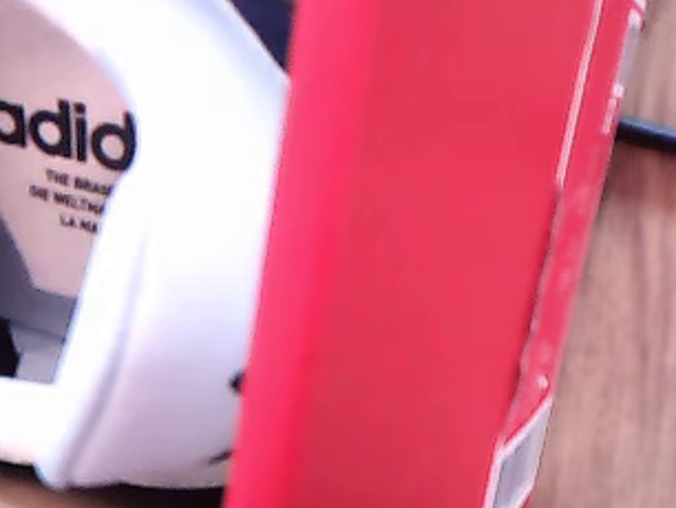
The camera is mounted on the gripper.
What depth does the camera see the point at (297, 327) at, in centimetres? 7.2 cm or so.
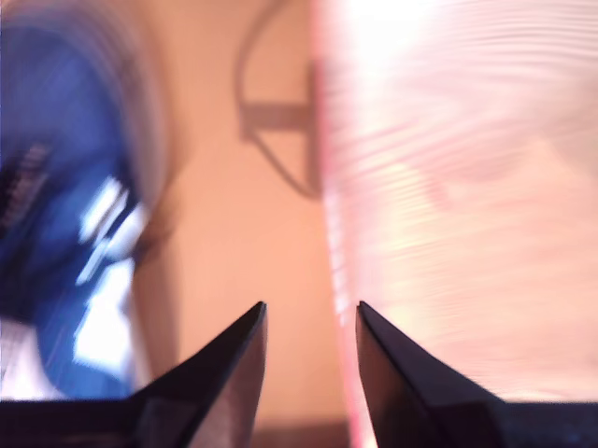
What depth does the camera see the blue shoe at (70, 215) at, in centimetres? 25.8 cm or so.
